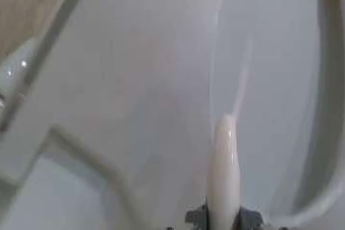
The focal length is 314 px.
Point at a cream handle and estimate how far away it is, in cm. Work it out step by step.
Pixel: (225, 161)
Edges: (208, 185), (240, 185)
Size in the image = 240 - 208 = 32 px
Real size ~ 1.9 cm
Depth = focal length * real size / size in the image = 314 * 1.9 / 32 = 18.6 cm
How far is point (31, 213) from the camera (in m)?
0.23
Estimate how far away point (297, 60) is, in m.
0.40
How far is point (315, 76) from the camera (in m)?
0.41
